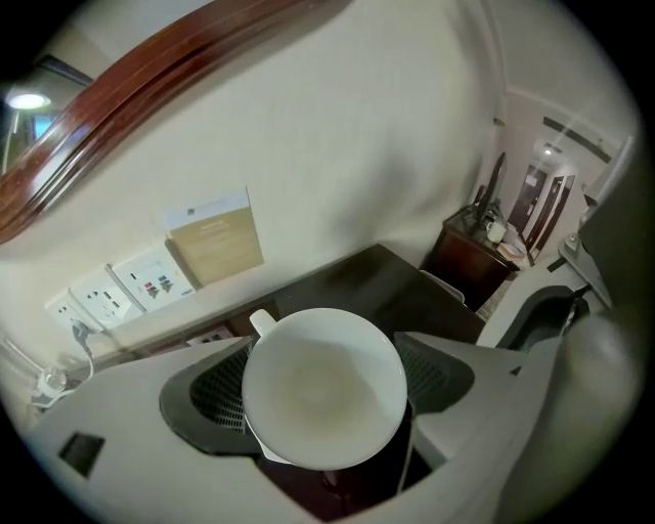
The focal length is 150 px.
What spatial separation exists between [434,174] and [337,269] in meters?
0.471

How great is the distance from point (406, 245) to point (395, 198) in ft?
0.926

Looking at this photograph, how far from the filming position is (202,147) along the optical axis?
0.367 ft

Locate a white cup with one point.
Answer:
(324, 389)

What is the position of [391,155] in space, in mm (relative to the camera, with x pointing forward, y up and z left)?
(263, 212, -137)

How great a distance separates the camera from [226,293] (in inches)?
8.74

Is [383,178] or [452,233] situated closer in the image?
[383,178]

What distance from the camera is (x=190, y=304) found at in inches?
7.50

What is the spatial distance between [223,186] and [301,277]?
0.202m

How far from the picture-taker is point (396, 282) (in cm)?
29.1

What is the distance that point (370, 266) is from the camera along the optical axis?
0.326 m

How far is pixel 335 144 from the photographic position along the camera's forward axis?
7.63 inches

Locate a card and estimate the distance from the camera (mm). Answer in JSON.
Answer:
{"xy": [214, 236], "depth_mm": 170}

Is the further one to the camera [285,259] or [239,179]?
[285,259]

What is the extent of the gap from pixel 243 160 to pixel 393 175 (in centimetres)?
30.0

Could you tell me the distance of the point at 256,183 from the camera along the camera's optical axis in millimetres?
168

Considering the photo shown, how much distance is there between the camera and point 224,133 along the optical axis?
0.383 feet

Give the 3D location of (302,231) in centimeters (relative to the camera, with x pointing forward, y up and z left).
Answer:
(24.8, 4.5, 3.4)

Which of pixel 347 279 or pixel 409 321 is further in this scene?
pixel 347 279
